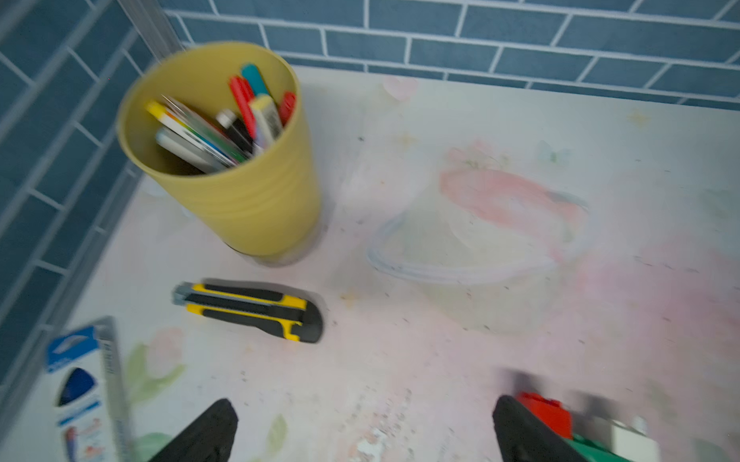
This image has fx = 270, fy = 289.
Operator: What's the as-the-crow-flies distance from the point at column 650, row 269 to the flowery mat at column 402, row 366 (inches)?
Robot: 11.9 in
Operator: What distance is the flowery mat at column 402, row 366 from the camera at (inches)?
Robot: 10.1 in
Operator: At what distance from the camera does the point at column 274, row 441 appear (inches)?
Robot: 8.9 in
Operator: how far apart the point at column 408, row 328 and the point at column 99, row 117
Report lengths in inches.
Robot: 19.1 in
